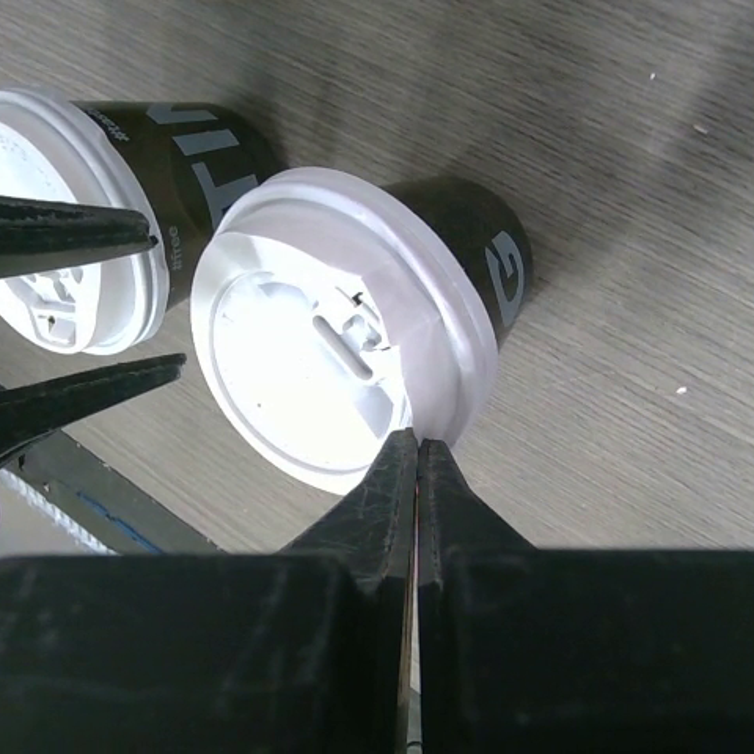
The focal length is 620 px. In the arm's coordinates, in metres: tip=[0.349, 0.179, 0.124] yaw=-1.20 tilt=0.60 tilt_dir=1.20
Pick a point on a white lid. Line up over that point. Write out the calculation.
White lid: at (25, 145)
Going straight down, the gripper lands at: (551, 306)
Error right in the picture ≈ -0.133 m
Error up in the picture ≈ 0.061 m
Picture right, in the arm's axes = (cos(yaw), sin(yaw)) = (cos(-1.20), sin(-1.20)) = (0.362, -0.932)
Picture up, in the arm's axes = (-sin(yaw), cos(yaw)) = (0.932, 0.362)
Move = error right · picture right + error up · picture up = -0.133 · (0.362, -0.932) + 0.061 · (0.932, 0.362) = (0.009, 0.146) m
New position = tip + move = (0.349, 0.179) + (0.009, 0.146) = (0.358, 0.325) m
Distance to move = √(0.009² + 0.146²) = 0.146 m
Lined up already (within 0.02 m)? 0.146 ≥ 0.02, so no
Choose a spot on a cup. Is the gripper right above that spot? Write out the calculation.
Cup: at (357, 305)
Going straight down, the gripper lands at: (551, 306)
Error right in the picture ≈ -0.011 m
Error up in the picture ≈ 0.037 m
Picture right, in the arm's axes = (cos(yaw), sin(yaw)) = (cos(-1.20), sin(-1.20)) = (0.362, -0.932)
Picture up, in the arm's axes = (-sin(yaw), cos(yaw)) = (0.932, 0.362)
Move = error right · picture right + error up · picture up = -0.011 · (0.362, -0.932) + 0.037 · (0.932, 0.362) = (0.031, 0.024) m
New position = tip + move = (0.349, 0.179) + (0.031, 0.024) = (0.380, 0.203) m
Distance to move = √(0.031² + 0.024²) = 0.039 m
Lined up (within 0.02 m)? 0.039 ≥ 0.02, so no
